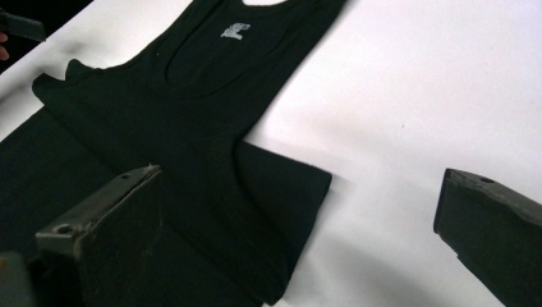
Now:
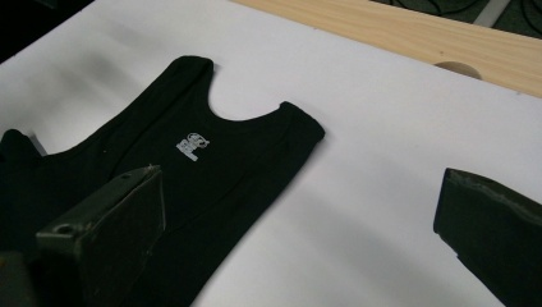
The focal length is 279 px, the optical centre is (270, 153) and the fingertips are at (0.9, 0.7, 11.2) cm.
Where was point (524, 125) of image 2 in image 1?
out of view
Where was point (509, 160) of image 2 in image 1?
out of view
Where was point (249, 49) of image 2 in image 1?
out of view
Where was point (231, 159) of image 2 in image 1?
[272, 28]
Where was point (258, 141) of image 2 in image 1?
[294, 11]
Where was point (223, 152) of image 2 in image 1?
[263, 27]
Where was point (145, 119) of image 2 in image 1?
[189, 27]
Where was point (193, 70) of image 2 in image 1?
out of view
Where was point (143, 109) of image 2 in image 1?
[186, 21]
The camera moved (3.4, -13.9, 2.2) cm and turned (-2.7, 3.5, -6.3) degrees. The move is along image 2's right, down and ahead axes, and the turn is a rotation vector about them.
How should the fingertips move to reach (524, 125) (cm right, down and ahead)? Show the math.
In image 1: out of view, so can't triangulate
Estimated depth: about 20.5 cm
Right of the camera: about 18.9 cm
Down from the camera: about -2.0 cm
From the fingertips = (right, down, depth) - fingertips = (18.9, -2.0, 20.5) - (0.9, 0.7, 11.2) = (18.0, -2.7, 9.3) cm
If I closed now, would that point be between the fingertips? no
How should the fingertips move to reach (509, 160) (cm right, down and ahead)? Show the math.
In image 1: out of view, so can't triangulate
Estimated depth: about 19.4 cm
Right of the camera: about 16.8 cm
Down from the camera: about 0.5 cm
From the fingertips = (right, down, depth) - fingertips = (16.8, 0.5, 19.4) - (0.9, 0.7, 11.2) = (15.9, -0.2, 8.2) cm
If I closed now, would that point be between the fingertips? no
